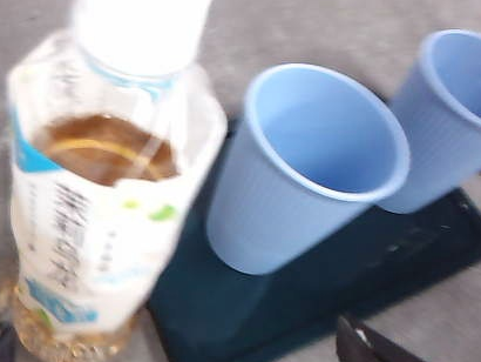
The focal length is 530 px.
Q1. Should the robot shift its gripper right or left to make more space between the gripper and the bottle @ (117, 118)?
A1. Right.

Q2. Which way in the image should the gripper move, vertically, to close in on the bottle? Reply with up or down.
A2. Up.

